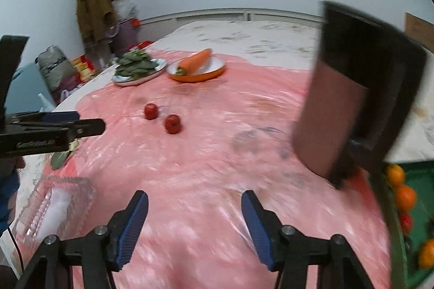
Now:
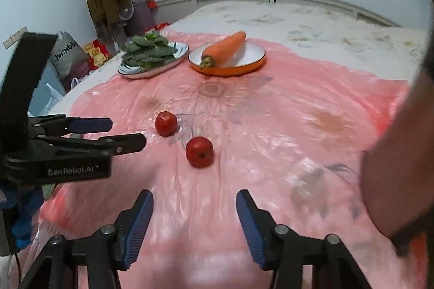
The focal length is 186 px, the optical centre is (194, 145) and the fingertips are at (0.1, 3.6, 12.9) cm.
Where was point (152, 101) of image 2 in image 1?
[140, 99]
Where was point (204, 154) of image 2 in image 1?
[175, 124]
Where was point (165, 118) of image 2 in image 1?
[151, 107]
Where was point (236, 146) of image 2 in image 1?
[196, 120]
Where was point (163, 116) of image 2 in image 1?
[149, 106]
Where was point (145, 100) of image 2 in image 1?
[135, 98]
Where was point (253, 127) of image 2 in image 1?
[209, 109]
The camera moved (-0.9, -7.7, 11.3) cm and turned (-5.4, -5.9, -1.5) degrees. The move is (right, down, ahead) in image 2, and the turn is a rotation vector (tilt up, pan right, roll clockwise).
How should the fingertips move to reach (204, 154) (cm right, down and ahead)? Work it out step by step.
Same point in image 1: (175, 124)
Lens distortion: small
With the camera's turn undone = (175, 124) rotated by (5.4, 5.9, 1.5) degrees = (195, 106)
Shift in y = 106 - 154 = -48 px
Pixels from centre = 106 - 145 = -39 px
Depth = (focal length * move down - pixels from centre * move ahead) / shift = (186 * (-7.7) - (-39) * 11.3) / (-48) = (-1432.2 - (-440.7)) / (-48) = -991.5 / (-48) = 20.7 cm
Right of the camera = (x - centre x) * depth / focal length = (204 - 194) * 20.7 / 186 = 1.1 cm
Down from the camera = (y - centre y) * depth / focal length = (154 - 145) * 20.7 / 186 = 1.0 cm
From the fingertips = (right, down, depth) - fingertips = (1.1, 1.0, 20.7) - (0.1, 3.6, 12.9) = (1.0, -2.6, 7.8) cm
Between the fingers? no
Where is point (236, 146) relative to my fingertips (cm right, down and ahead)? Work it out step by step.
Same point in image 1: (196, 120)
Lens distortion: small
With the camera's turn undone = (196, 120) rotated by (5.4, 5.9, 1.5) degrees = (216, 102)
Shift in y = 102 - 146 = -44 px
Pixels from centre = 102 - 145 = -43 px
Depth = (focal length * move down - pixels from centre * move ahead) / shift = (186 * (-7.7) - (-43) * 11.3) / (-44) = (-1432.2 - (-485.9)) / (-44) = -946.3 / (-44) = 21.5 cm
Right of the camera = (x - centre x) * depth / focal length = (236 - 194) * 21.5 / 186 = 4.9 cm
Down from the camera = (y - centre y) * depth / focal length = (146 - 145) * 21.5 / 186 = 0.1 cm
From the fingertips = (right, down, depth) - fingertips = (4.9, 0.1, 21.5) - (0.1, 3.6, 12.9) = (4.8, -3.5, 8.6) cm
Between the fingers? no
